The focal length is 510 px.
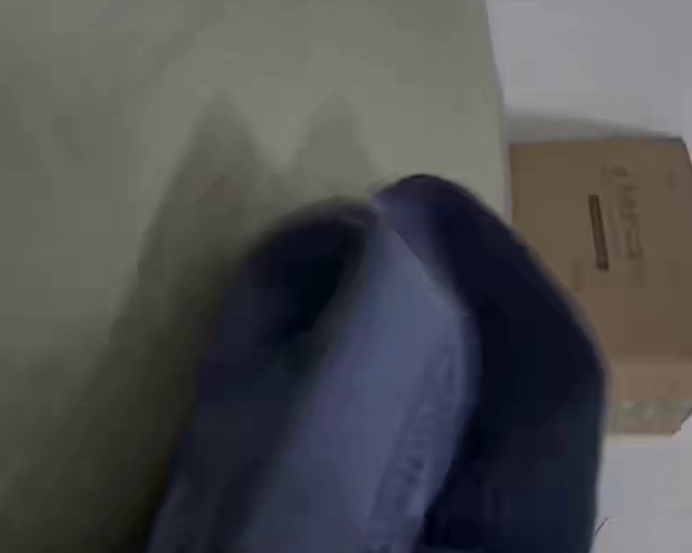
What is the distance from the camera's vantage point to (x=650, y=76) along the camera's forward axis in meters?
0.996

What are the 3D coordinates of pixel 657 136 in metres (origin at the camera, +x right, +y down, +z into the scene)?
(0.792, -0.379, 1.129)

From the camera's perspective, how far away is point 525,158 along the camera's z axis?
1.295 m

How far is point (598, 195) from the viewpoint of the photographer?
114.9cm

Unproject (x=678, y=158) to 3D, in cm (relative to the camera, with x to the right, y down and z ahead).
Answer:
(84.6, -32.5, 111.7)

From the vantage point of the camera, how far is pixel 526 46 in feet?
3.374

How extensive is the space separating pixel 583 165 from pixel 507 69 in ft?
1.065

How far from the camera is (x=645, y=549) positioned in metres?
2.532

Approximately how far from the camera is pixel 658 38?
0.908m

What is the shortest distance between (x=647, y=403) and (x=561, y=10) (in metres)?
0.880

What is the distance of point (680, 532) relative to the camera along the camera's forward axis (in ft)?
8.075

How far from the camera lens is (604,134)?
3.875 feet

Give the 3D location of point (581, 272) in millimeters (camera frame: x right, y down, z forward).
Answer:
(519, -21, 1054)

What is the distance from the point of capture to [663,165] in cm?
112.2
